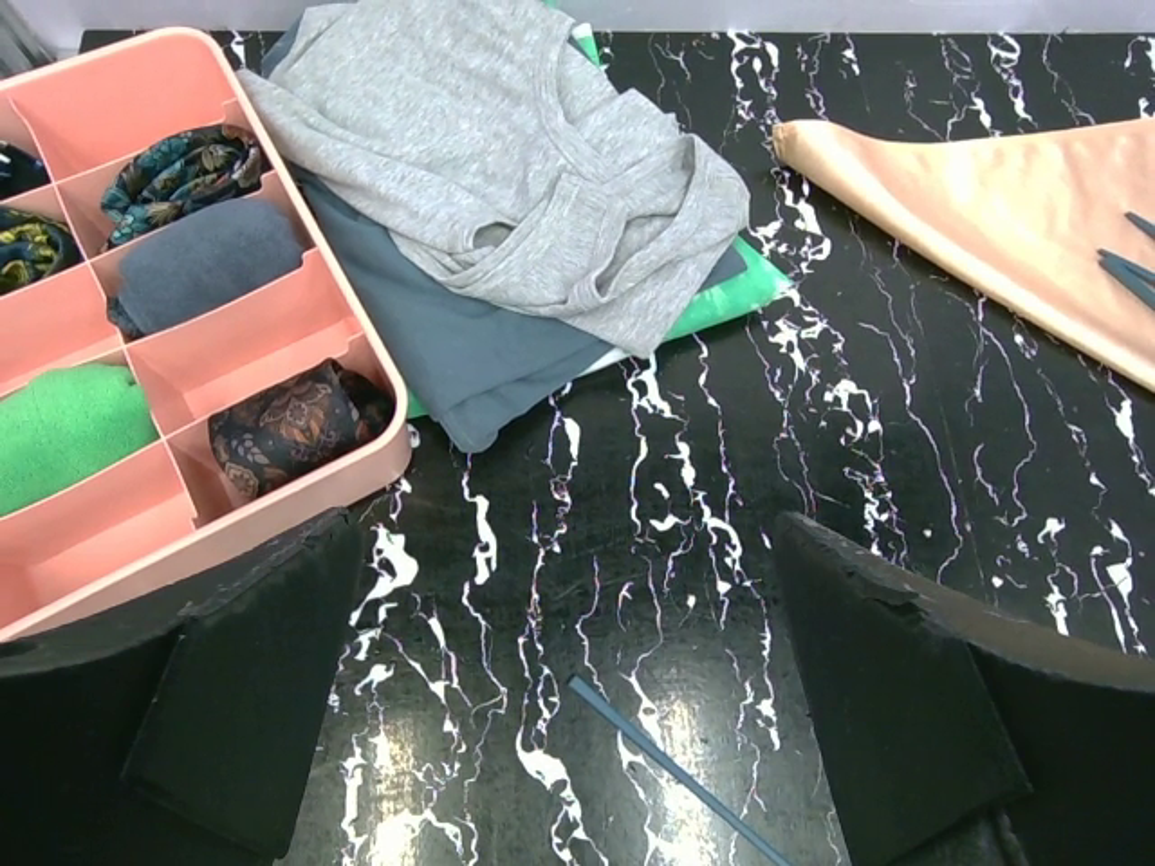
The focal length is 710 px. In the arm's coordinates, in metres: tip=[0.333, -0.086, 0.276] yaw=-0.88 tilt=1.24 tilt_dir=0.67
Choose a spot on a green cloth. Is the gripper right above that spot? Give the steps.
Green cloth: pixel (78, 419)
Going straight down, the gripper lands at: (544, 643)
Gap right in the image: about -0.230 m
Gap up in the image: about 0.093 m
Image right, in the arm's axes = (cos(yaw), sin(yaw)) = (cos(-0.88), sin(-0.88)) = (0.637, -0.771)
Image up, in the arm's axes = (-sin(yaw), cos(yaw)) = (0.771, 0.637)
Move = gap right * image right + gap up * image up = -0.230 * (0.637, -0.771) + 0.093 * (0.771, 0.637) = (-0.075, 0.237) m
Target = tip + move = (0.333, -0.086) + (-0.075, 0.237) = (0.258, 0.151) m
Length of the move = sqrt((-0.075)^2 + 0.237^2) = 0.249 m
Lined up (within 0.02 m)? 0.249 >= 0.02, so no
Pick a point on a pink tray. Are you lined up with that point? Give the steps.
Pink tray: pixel (157, 518)
Going straight down, the gripper lands at: (544, 643)
Gap right in the image: about -0.223 m
Gap up in the image: about 0.064 m
Image right, in the arm's axes = (cos(yaw), sin(yaw)) = (cos(-0.88), sin(-0.88)) = (0.637, -0.771)
Image up, in the arm's axes = (-sin(yaw), cos(yaw)) = (0.771, 0.637)
Move = gap right * image right + gap up * image up = -0.223 * (0.637, -0.771) + 0.064 * (0.771, 0.637) = (-0.093, 0.213) m
Target = tip + move = (0.333, -0.086) + (-0.093, 0.213) = (0.240, 0.127) m
Length of the move = sqrt((-0.093)^2 + 0.213^2) = 0.232 m
Lined up (within 0.02 m)? 0.232 >= 0.02, so no
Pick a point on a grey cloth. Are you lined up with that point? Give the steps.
Grey cloth: pixel (538, 190)
Going straight down, the gripper lands at: (544, 643)
Gap right in the image: about -0.012 m
Gap up in the image: about 0.262 m
Image right, in the arm's axes = (cos(yaw), sin(yaw)) = (cos(-0.88), sin(-0.88)) = (0.637, -0.771)
Image up, in the arm's axes = (-sin(yaw), cos(yaw)) = (0.771, 0.637)
Move = gap right * image right + gap up * image up = -0.012 * (0.637, -0.771) + 0.262 * (0.771, 0.637) = (0.194, 0.176) m
Target = tip + move = (0.333, -0.086) + (0.194, 0.176) = (0.527, 0.090) m
Length of the move = sqrt(0.194^2 + 0.176^2) = 0.262 m
Lined up (within 0.02 m)? 0.262 >= 0.02, so no
